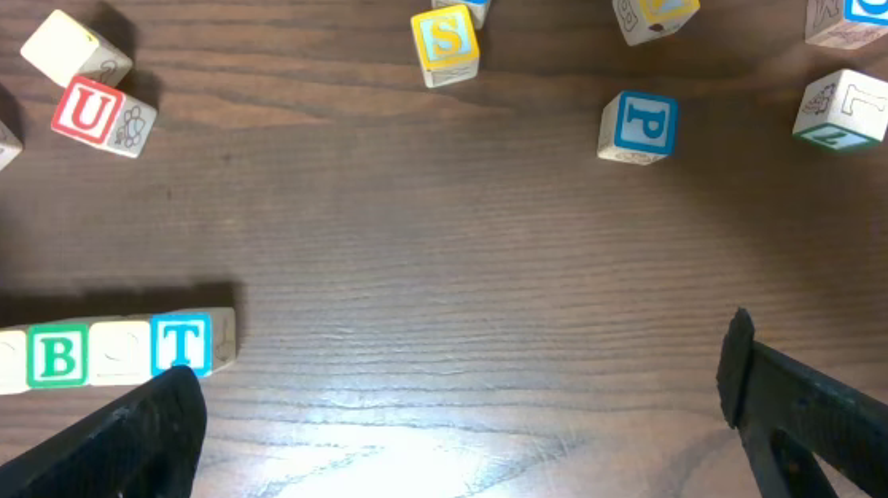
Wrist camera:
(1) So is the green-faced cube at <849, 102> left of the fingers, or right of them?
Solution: To center on the green-faced cube at <849, 102>, the arm must translate right.
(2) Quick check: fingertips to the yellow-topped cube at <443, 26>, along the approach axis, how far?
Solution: For the fingertips to be even with the yellow-topped cube at <443, 26>, the arm must advance 20.6 centimeters.
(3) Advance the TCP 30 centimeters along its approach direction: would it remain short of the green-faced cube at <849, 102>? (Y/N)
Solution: N
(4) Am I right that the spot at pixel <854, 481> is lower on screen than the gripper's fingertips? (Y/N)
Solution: Y.
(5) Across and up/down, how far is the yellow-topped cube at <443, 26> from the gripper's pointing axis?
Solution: The in-plane displacement from the gripper axis to the yellow-topped cube at <443, 26> amounts to 0.7 centimeters left and 4.9 centimeters up.
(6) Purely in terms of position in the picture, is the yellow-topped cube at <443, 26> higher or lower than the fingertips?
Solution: In the picture, the yellow-topped cube at <443, 26> appears higher than the fingertips.
